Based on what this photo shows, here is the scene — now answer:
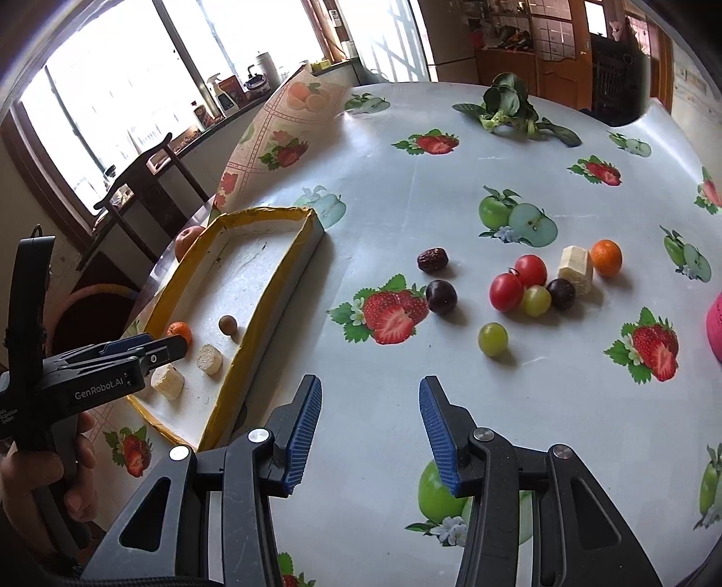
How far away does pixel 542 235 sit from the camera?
0.242 m

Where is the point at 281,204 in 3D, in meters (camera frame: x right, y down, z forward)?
(-0.131, -0.161, 0.385)

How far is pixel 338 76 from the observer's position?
1.236 m

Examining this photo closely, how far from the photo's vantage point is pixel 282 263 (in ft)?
0.863

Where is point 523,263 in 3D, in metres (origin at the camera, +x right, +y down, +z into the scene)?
(0.135, -0.041, 0.212)

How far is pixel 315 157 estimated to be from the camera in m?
0.402

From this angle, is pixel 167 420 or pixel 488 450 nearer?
pixel 488 450

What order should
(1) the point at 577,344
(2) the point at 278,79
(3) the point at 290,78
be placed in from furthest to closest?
(2) the point at 278,79 → (3) the point at 290,78 → (1) the point at 577,344

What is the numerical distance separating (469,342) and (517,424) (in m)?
0.077

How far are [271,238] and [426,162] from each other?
233mm

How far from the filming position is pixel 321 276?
0.976 ft

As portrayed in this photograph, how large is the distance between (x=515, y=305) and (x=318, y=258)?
216 mm

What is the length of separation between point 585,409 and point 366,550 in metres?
0.183

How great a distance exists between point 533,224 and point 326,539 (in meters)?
0.343

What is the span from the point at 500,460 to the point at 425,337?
166mm

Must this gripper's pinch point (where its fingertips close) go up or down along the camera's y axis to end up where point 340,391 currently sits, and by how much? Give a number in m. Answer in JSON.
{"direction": "down", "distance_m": 0.029}

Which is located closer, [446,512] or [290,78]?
[446,512]

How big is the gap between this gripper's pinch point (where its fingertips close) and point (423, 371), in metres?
0.091

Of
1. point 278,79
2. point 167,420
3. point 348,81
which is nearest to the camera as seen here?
point 167,420

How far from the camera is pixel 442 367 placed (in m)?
0.207

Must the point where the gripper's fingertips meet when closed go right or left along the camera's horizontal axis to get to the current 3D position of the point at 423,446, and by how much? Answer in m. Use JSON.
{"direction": "right", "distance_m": 0.037}

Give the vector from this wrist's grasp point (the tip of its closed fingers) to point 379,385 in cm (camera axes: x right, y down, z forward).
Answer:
(0.8, 2.2, 8.4)

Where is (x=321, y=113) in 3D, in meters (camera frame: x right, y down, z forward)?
(-0.092, -0.383, 0.434)

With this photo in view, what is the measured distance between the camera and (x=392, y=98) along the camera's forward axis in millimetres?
407

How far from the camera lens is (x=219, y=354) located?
0.266 meters

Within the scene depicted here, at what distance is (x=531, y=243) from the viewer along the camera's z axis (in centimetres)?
24.2

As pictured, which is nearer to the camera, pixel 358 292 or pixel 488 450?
pixel 488 450
